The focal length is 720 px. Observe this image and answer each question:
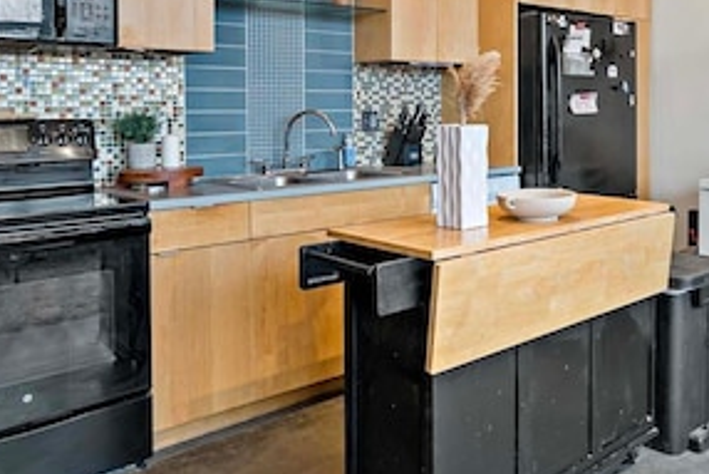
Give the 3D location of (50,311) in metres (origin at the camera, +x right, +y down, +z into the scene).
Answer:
(-1.01, 0.23, 2.77)

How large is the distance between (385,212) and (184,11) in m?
1.29

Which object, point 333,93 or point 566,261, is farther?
point 333,93

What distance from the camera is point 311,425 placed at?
3306 mm

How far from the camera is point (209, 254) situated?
3.07 metres

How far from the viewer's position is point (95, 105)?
3.40 meters

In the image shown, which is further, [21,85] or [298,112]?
[298,112]

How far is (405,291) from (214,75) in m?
2.12

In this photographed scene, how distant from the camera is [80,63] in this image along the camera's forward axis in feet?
10.9

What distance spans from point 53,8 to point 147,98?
27.0 inches

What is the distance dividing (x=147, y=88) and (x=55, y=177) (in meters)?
0.57

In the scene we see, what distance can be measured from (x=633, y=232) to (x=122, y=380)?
1.93 m

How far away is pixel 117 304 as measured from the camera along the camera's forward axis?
288 centimetres

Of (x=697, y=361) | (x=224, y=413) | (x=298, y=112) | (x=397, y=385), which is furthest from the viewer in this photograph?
(x=298, y=112)

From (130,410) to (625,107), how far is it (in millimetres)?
3367

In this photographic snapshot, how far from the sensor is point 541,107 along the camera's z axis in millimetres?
4035

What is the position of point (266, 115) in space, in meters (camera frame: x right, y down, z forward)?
(-0.44, -0.66, 3.87)

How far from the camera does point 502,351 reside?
218cm

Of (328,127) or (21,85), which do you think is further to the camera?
(328,127)

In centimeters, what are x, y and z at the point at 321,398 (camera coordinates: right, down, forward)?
(-12, 72, 359)

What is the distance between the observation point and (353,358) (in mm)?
2345

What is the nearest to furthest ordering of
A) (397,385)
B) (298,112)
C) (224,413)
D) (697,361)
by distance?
(397,385)
(697,361)
(224,413)
(298,112)

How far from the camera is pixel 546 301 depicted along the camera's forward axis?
220cm
